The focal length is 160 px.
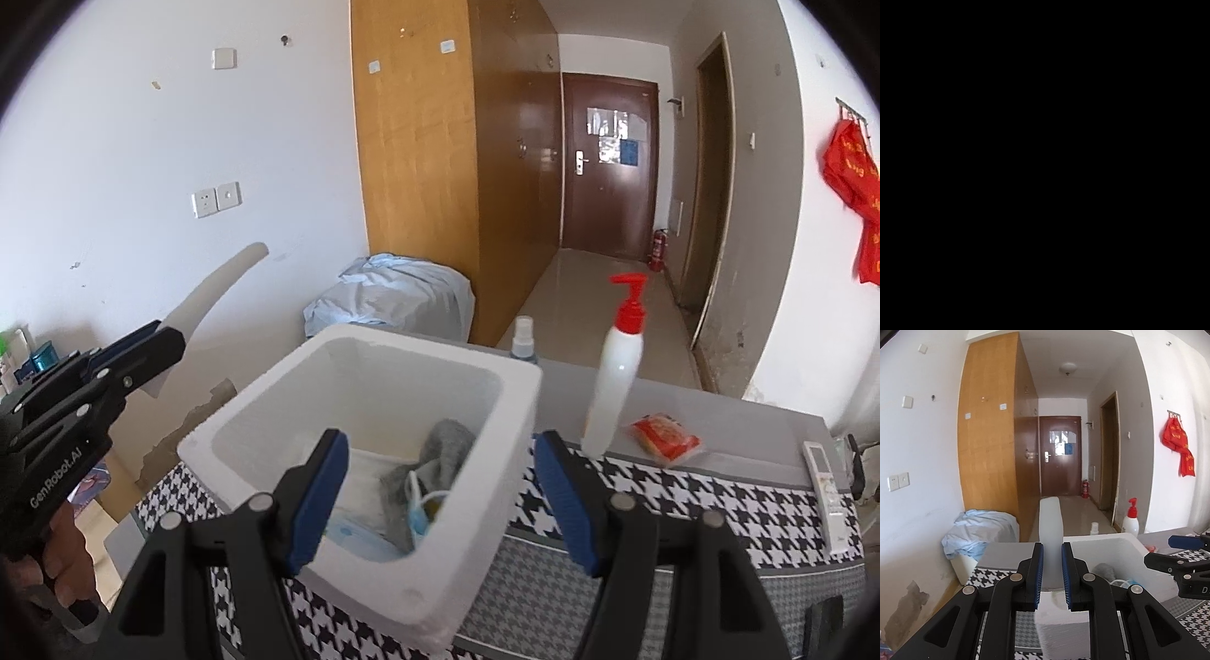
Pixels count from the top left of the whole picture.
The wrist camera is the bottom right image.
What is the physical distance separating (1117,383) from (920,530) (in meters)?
2.694

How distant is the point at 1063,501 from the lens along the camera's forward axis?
11.737 ft

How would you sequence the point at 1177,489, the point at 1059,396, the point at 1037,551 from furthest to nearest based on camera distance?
the point at 1059,396
the point at 1177,489
the point at 1037,551

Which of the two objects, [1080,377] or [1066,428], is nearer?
[1080,377]

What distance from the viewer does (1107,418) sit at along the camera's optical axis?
7.806 feet

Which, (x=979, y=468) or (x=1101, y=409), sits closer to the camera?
(x=979, y=468)

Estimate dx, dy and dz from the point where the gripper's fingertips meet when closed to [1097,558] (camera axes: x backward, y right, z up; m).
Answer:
(-0.136, 0.093, -0.073)

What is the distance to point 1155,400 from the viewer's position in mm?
1005

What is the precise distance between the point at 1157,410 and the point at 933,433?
1.947 meters

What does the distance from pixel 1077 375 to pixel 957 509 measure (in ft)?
9.178

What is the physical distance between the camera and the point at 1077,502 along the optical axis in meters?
3.394

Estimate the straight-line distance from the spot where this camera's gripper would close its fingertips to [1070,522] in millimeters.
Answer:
2397

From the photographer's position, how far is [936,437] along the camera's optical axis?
97.4cm

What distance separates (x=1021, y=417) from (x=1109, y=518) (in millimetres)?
2014

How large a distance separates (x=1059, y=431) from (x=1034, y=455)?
1204mm

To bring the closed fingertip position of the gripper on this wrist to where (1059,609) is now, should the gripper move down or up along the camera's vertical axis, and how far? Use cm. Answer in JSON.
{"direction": "down", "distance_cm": 6.9}

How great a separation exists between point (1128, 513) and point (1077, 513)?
2.501 metres

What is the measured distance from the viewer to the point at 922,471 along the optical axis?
0.855 meters

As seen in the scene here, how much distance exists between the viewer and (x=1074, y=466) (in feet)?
12.398

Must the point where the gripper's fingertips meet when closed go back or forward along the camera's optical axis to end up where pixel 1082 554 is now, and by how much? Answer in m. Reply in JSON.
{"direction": "forward", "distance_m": 0.135}

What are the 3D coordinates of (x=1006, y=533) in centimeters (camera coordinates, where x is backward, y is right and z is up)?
(-122.7, -31.4, -30.8)

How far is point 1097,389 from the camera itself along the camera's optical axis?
2.457m

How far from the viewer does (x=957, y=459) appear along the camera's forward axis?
1.310 meters

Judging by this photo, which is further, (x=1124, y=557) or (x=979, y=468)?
(x=979, y=468)

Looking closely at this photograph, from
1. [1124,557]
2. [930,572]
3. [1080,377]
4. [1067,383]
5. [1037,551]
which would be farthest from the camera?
[1067,383]

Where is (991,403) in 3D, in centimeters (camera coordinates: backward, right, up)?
(-119.5, -49.5, 84.5)

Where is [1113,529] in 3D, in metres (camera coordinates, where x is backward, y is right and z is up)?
(-2.078, 1.001, -0.501)
